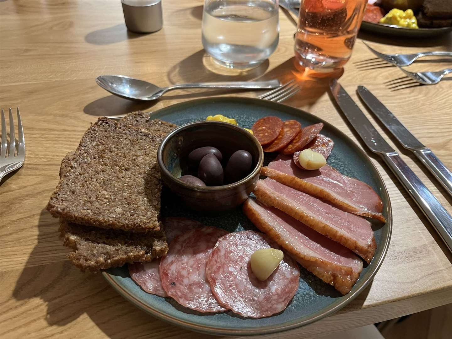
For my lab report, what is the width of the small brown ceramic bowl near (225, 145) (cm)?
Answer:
7.9 centimetres
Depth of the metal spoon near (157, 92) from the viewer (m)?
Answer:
0.573 metres
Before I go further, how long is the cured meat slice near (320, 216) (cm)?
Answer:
11.5 centimetres
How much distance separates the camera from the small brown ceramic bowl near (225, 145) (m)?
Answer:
0.451 metres
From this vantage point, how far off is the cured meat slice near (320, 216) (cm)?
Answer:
41.9 centimetres
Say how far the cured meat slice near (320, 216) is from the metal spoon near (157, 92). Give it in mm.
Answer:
259 millimetres
